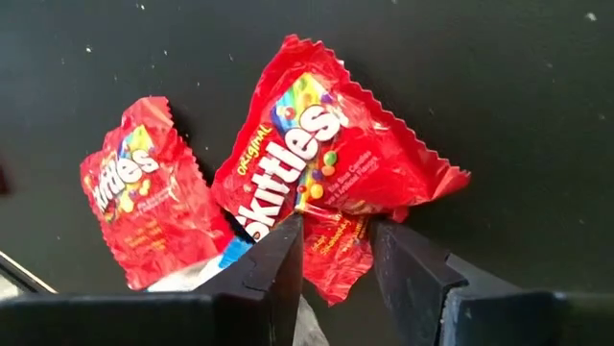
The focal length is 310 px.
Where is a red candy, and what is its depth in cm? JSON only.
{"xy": [167, 231], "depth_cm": 14.0}
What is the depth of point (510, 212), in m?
0.10
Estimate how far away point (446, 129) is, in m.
0.10
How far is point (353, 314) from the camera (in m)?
0.14
